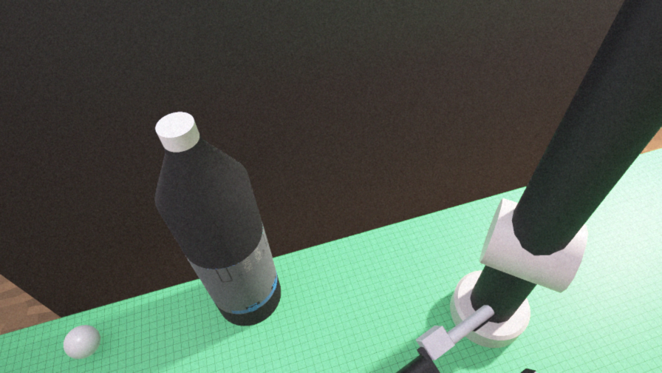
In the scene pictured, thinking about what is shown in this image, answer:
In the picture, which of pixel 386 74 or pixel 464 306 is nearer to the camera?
pixel 464 306

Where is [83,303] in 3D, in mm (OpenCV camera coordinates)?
(-700, 332, 1146)

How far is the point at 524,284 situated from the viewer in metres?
0.41

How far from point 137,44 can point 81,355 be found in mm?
471

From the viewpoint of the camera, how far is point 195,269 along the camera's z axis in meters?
0.43

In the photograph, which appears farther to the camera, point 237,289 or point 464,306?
point 464,306

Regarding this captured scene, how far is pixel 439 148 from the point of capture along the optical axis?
3.623 feet

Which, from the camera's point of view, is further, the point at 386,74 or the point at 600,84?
the point at 386,74

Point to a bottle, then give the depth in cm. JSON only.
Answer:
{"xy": [216, 222], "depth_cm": 35.7}

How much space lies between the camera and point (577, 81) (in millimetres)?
1070

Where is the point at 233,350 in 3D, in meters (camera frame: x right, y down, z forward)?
(-0.123, 0.207, 0.512)

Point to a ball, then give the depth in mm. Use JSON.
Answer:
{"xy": [82, 342], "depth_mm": 490}

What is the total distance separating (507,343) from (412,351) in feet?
0.38

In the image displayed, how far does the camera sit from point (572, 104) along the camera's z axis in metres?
0.28

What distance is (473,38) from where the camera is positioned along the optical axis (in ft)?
2.83

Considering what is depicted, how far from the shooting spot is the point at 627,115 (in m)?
0.24

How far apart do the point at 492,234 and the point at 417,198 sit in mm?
889

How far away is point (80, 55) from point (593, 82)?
0.71 meters

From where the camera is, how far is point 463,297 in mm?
510
